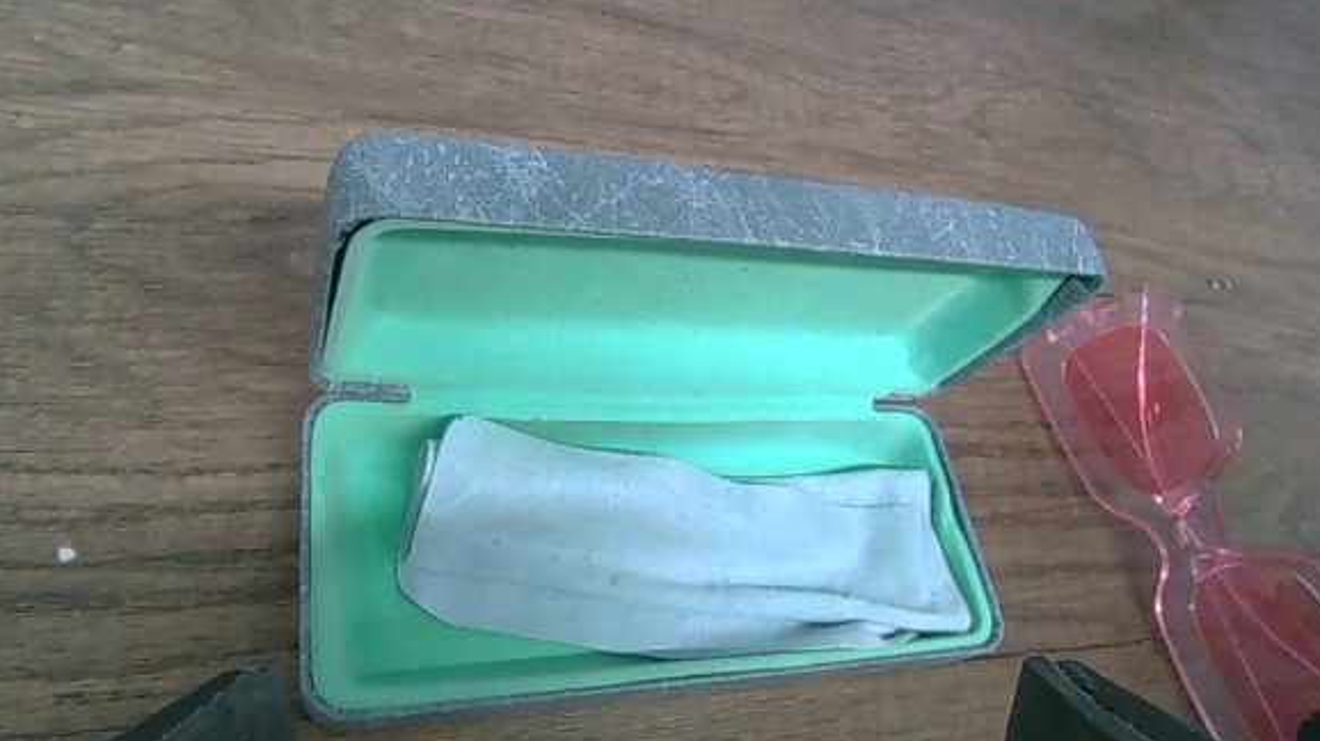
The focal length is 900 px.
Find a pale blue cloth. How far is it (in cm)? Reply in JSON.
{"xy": [662, 559], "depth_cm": 20.1}
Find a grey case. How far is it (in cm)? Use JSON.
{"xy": [696, 213], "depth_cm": 15.2}
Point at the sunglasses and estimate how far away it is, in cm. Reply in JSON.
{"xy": [1188, 499], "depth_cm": 29.2}
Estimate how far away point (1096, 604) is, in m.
0.256
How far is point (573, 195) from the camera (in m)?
0.143
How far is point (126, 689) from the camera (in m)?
0.162
